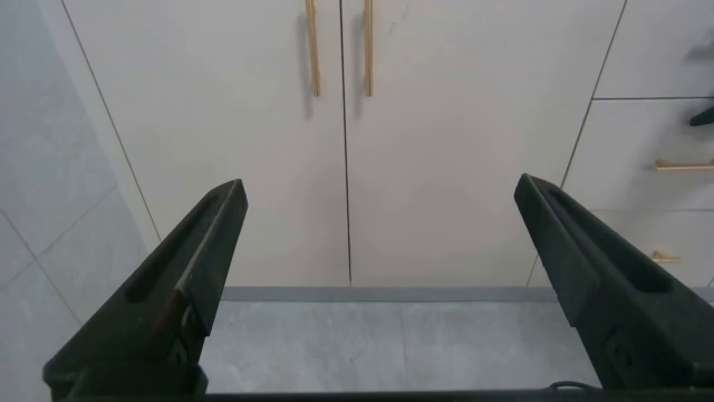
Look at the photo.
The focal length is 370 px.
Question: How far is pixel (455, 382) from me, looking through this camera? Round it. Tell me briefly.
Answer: 75 cm, roughly.

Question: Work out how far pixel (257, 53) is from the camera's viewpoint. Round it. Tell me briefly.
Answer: Estimated at 51 cm.

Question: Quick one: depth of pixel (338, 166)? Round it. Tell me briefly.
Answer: The camera is 63 cm from pixel (338, 166).

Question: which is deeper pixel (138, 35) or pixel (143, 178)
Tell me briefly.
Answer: Farther: pixel (143, 178)

